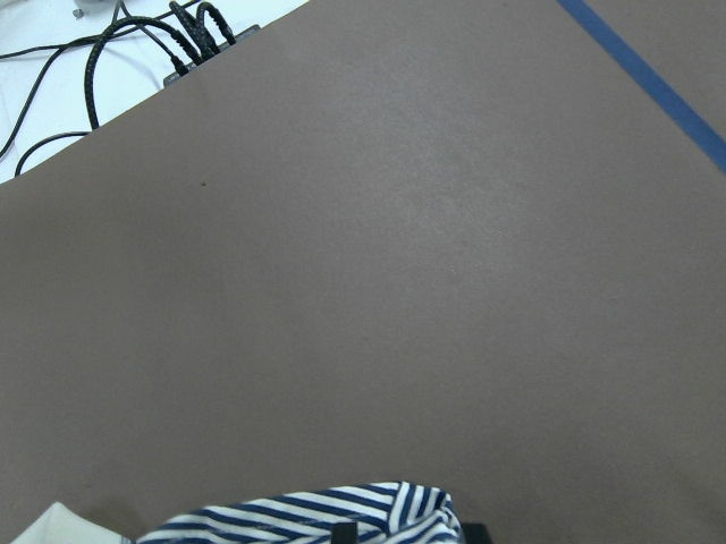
### If I'm looking through this camera, how far away is the surface at (464, 82), in cm?
27.2

### Which is farther out, the surface at (64, 364) or the surface at (52, 526)?
surface at (64, 364)

### Estimate the camera's range to the surface at (145, 247). (Unit: cm)
28.2

### In this picture, how far from the camera is the surface at (360, 248), in cm?
25.3

### For the log: distance between the surface at (254, 30) and the surface at (327, 326), in cm?
30.6

